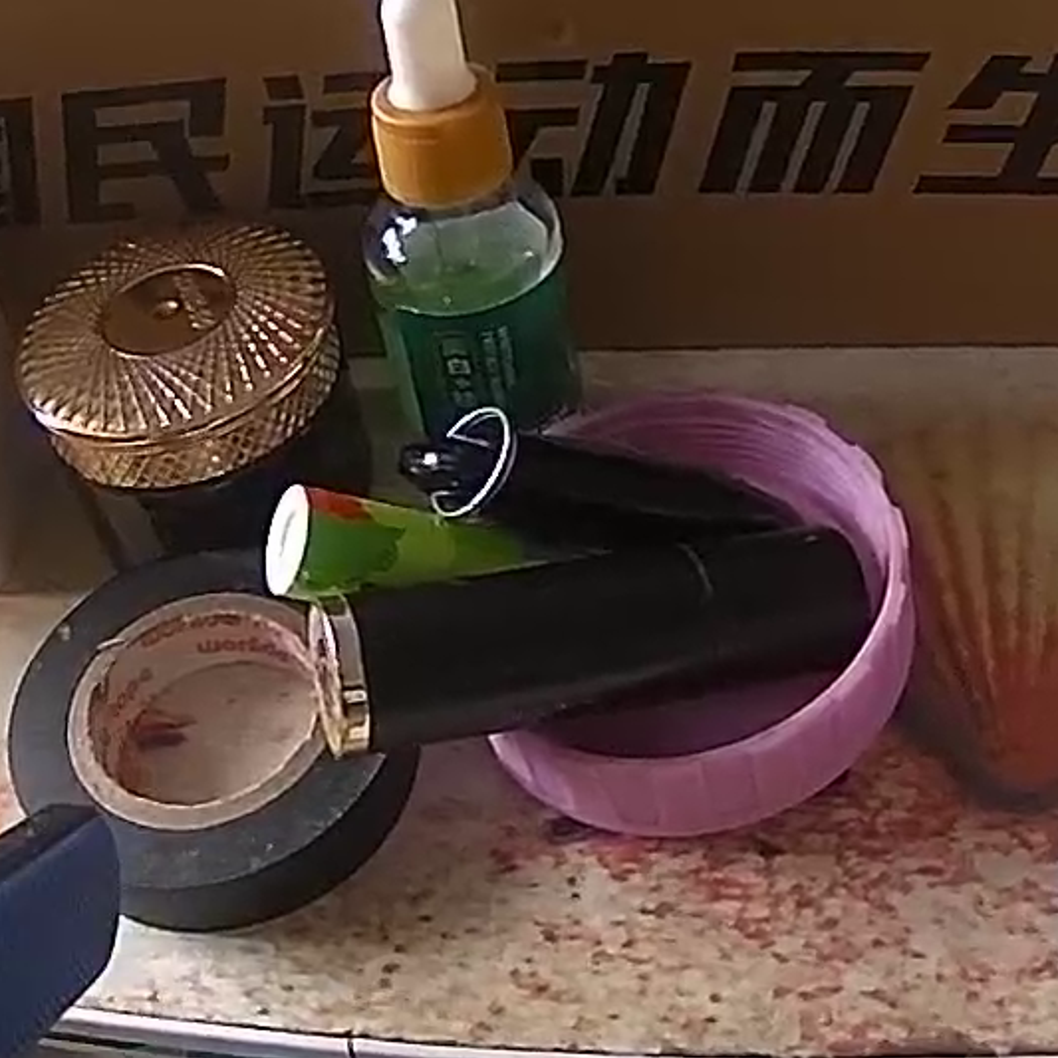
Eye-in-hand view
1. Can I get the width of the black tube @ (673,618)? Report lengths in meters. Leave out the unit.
0.021
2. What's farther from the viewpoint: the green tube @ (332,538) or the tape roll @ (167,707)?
tape roll
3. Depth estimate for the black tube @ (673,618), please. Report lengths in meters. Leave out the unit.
0.216
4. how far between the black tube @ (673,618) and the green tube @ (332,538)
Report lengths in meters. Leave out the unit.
0.051
